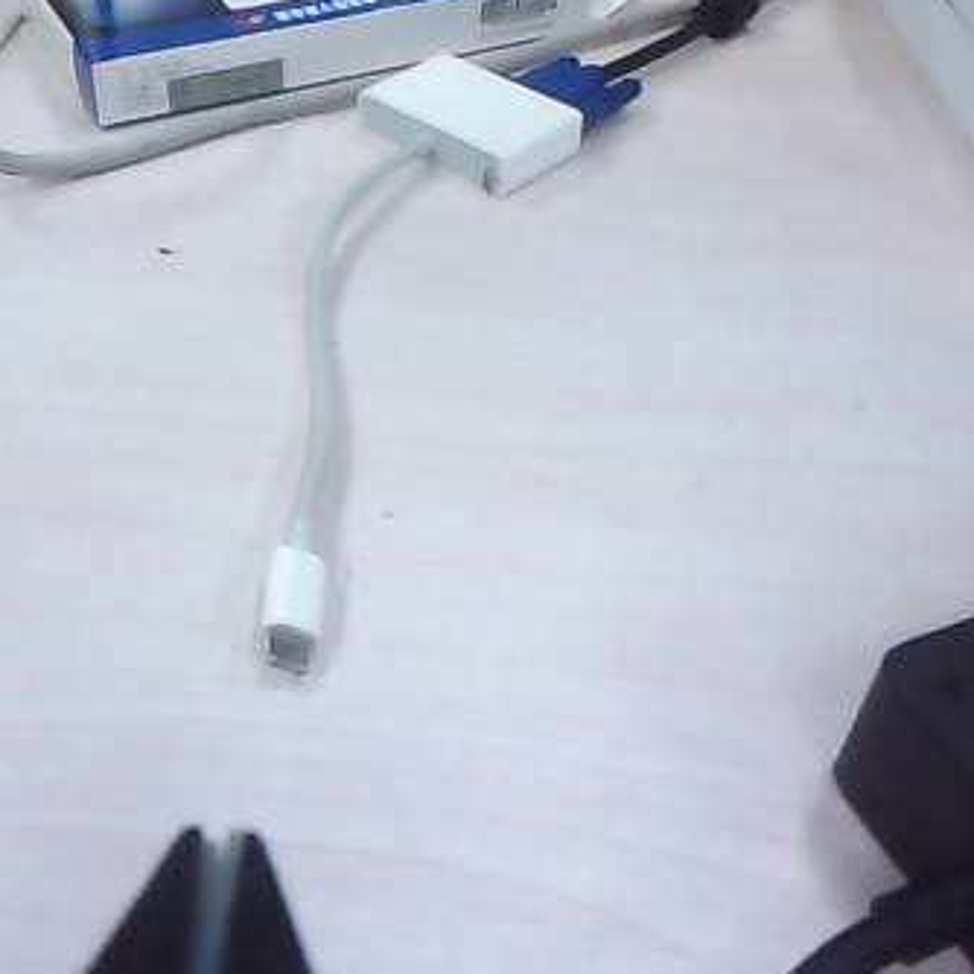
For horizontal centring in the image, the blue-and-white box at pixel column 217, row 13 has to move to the right.
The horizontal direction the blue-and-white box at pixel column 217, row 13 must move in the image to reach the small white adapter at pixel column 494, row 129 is right.
